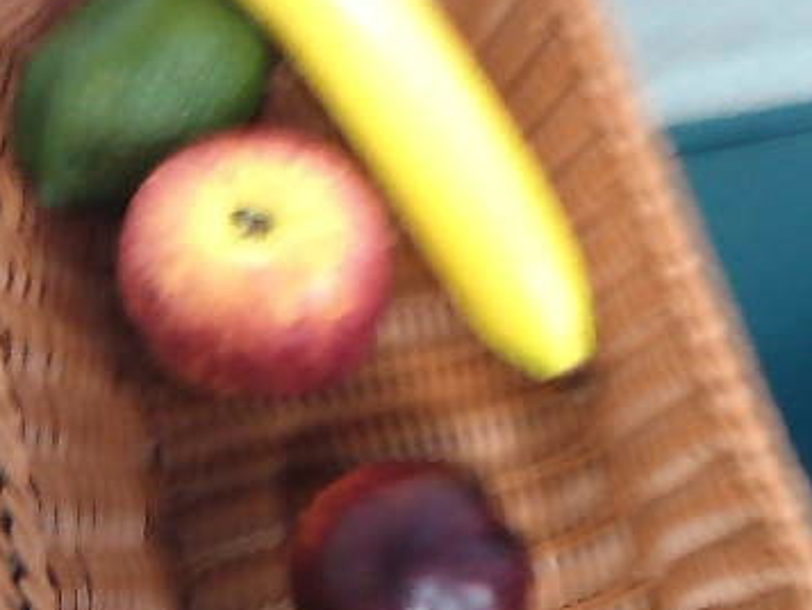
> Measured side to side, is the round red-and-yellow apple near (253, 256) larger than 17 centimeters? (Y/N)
N
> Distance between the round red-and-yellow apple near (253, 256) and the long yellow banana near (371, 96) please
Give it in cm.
My estimate is 6.5 centimeters.
